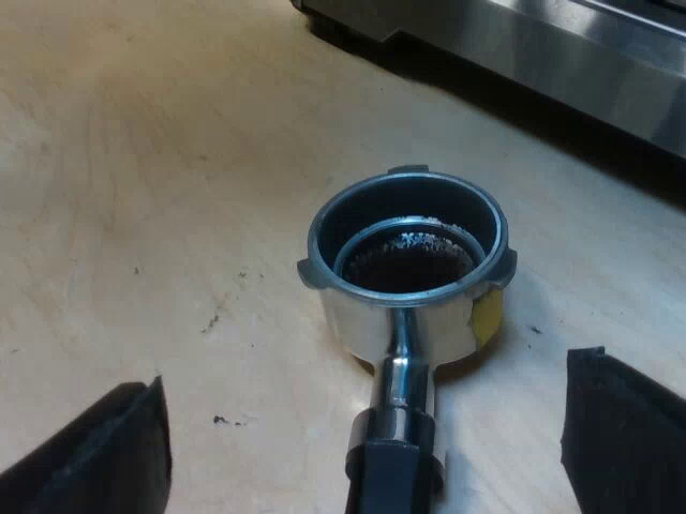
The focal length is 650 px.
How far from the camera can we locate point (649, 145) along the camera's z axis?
234 mm

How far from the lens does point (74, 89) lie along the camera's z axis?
0.330 meters

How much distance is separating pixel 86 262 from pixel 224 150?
0.078 m

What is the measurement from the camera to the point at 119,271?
0.248m

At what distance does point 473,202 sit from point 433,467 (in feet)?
0.270

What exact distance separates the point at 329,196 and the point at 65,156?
4.90 inches

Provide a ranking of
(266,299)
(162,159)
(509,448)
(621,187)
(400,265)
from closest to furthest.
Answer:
(509,448), (400,265), (266,299), (621,187), (162,159)

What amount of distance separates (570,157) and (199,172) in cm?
15.5

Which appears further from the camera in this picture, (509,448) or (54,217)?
(54,217)

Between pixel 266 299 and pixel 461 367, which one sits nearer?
pixel 461 367

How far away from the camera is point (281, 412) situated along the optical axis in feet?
0.668

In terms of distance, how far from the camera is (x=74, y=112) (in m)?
0.318

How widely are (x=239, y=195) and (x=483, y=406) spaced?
5.24 inches

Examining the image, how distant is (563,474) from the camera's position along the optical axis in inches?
7.25

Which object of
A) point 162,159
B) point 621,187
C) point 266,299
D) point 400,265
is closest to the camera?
point 400,265

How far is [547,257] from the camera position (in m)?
0.236

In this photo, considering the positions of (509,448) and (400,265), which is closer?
(509,448)

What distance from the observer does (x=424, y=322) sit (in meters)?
0.181

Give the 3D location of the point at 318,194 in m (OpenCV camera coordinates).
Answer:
(-0.014, -0.030, 0.267)

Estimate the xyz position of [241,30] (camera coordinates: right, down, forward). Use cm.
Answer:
(-6.0, -12.9, 35.7)

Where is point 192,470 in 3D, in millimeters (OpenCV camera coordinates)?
(-47, 59, 193)

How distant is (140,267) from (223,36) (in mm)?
163

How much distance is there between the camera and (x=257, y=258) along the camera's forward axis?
247 mm
